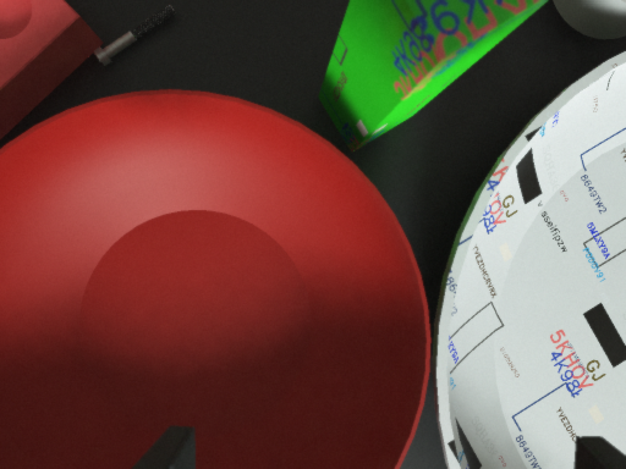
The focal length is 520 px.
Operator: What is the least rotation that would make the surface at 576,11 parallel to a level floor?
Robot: Around 90°.
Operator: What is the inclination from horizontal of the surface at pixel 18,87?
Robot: Around 90°.
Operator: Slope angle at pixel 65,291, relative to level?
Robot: Around 29°.
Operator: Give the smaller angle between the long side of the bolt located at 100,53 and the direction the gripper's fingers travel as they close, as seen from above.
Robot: Around 37°.
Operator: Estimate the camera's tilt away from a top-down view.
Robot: Around 4°.
